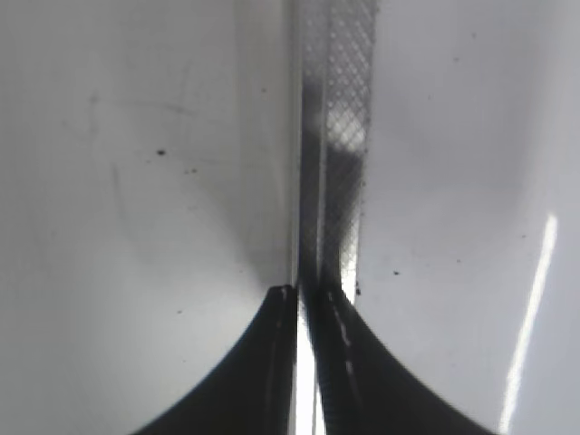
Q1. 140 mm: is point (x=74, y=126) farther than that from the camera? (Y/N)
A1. N

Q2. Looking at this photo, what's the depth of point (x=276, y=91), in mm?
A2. In this image, the depth of point (x=276, y=91) is roughly 101 mm.

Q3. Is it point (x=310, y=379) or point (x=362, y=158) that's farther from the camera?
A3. Between point (x=310, y=379) and point (x=362, y=158), the one lying at greater depth is point (x=310, y=379).

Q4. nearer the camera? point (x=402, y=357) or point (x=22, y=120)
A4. Looking at point (x=402, y=357) and point (x=22, y=120), what sits nearer the lens is point (x=22, y=120).

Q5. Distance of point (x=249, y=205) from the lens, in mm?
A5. From where the picture was taken, point (x=249, y=205) is about 111 mm away.

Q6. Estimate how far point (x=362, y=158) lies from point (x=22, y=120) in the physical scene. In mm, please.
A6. Going straight from point (x=22, y=120) to point (x=362, y=158) covers 77 mm.

